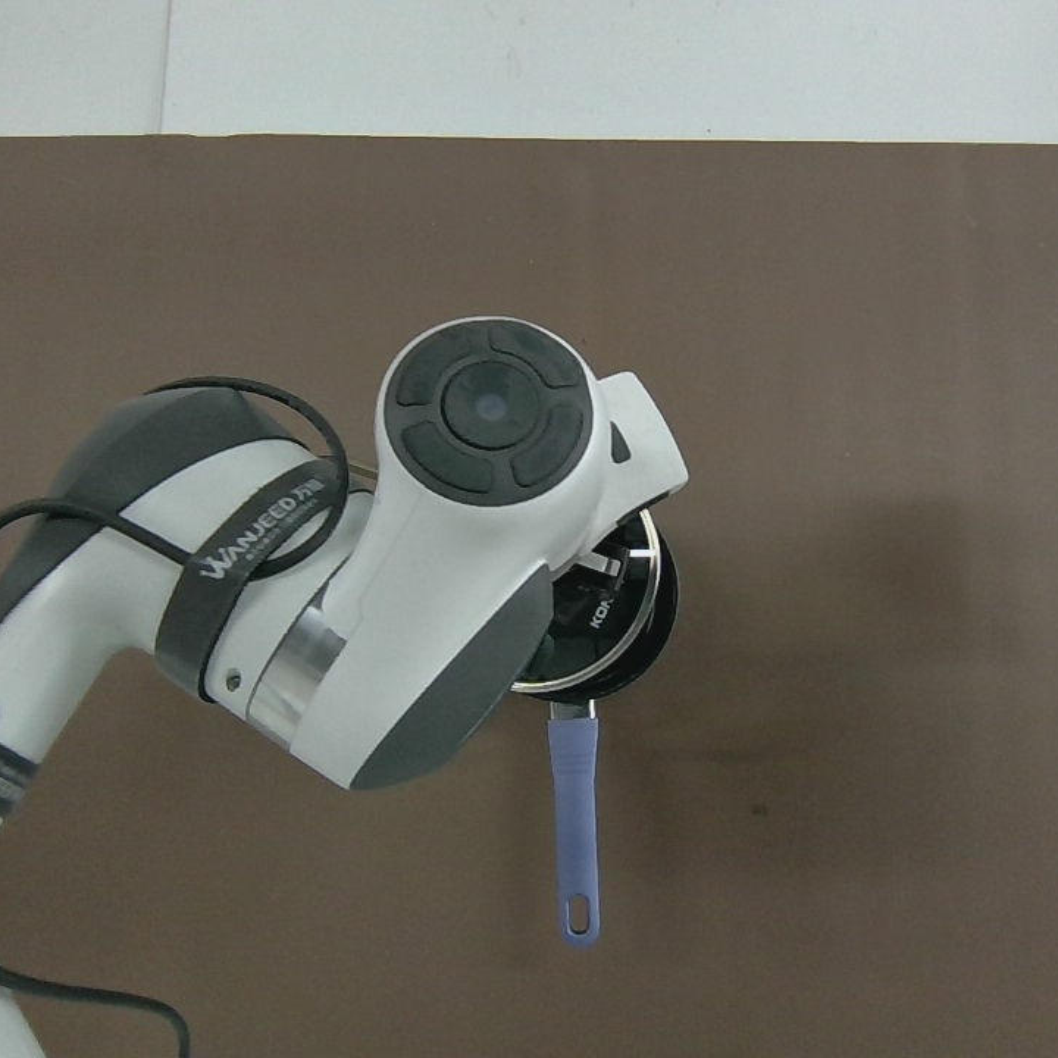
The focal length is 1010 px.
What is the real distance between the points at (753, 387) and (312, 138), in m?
0.465
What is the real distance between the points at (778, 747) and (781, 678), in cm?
5.8
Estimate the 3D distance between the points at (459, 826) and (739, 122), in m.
0.683
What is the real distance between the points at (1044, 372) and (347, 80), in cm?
69.2
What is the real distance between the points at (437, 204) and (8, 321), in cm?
39.6
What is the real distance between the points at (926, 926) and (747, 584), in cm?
32.1
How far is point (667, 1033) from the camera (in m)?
0.824
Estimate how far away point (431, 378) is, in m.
0.334
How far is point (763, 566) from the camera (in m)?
0.883
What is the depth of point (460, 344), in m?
0.339
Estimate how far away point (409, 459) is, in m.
0.326
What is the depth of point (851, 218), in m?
0.926
